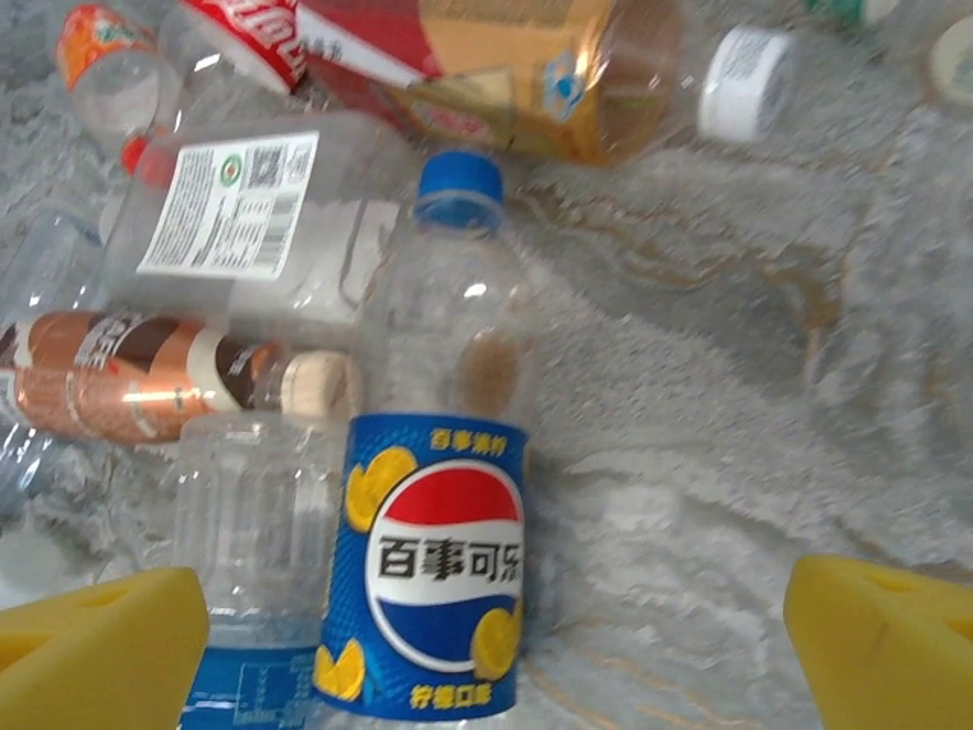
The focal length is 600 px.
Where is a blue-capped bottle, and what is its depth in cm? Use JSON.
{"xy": [423, 615], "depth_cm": 15.0}
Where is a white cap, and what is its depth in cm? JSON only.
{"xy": [745, 98], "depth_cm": 16.6}
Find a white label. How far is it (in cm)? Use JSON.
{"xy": [228, 221], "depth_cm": 23.7}
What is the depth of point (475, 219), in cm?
20.9
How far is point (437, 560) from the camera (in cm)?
15.4
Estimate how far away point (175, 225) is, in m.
0.251
